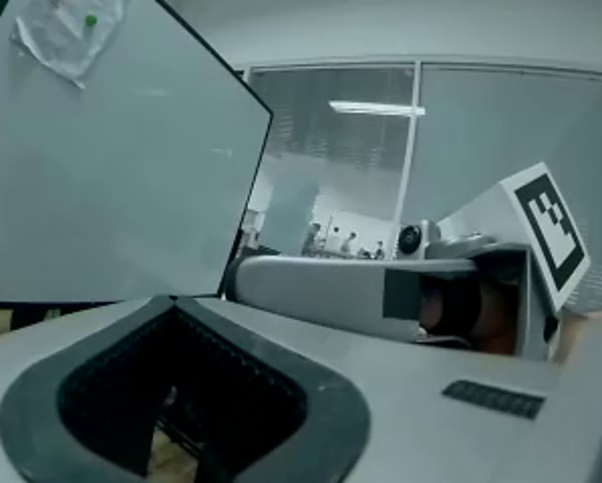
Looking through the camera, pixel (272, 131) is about 212.9 cm away.
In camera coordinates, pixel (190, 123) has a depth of 87.5 cm.
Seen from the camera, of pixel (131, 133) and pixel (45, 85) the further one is pixel (131, 133).
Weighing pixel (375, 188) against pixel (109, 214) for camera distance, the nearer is pixel (109, 214).
